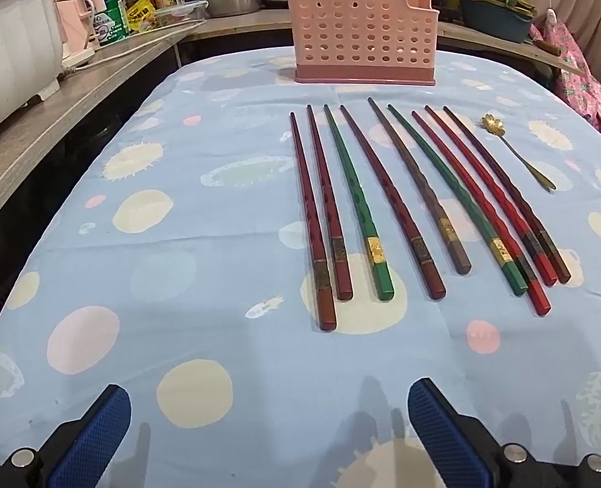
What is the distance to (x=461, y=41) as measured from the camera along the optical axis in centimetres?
67.3

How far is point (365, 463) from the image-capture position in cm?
11.1

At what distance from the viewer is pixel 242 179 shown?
0.249 m

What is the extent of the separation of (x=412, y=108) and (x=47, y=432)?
40.5cm

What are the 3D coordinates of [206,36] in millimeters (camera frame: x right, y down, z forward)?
(-197, -481, 651)

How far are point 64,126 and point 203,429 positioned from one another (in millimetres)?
296

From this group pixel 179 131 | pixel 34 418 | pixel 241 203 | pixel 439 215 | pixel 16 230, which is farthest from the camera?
pixel 16 230

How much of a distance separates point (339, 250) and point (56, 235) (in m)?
0.220

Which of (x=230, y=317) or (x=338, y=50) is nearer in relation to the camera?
(x=230, y=317)

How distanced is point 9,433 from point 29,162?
20.9cm

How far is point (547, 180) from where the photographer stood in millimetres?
240

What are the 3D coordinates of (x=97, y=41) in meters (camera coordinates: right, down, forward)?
(-0.459, -0.504, 0.599)

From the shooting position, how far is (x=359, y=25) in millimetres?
344

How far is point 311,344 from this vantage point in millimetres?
152

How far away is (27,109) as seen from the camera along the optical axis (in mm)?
325

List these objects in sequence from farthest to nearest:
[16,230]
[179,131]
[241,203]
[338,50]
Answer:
1. [16,230]
2. [338,50]
3. [179,131]
4. [241,203]

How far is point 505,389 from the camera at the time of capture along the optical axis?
0.418ft

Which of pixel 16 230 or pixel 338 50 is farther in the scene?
pixel 16 230

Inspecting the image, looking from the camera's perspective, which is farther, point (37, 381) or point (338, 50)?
point (338, 50)

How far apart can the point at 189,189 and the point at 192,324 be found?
121 millimetres

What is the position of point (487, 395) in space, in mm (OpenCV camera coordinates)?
(88, 65, 127)

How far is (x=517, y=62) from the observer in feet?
2.407

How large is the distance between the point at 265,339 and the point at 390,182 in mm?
141
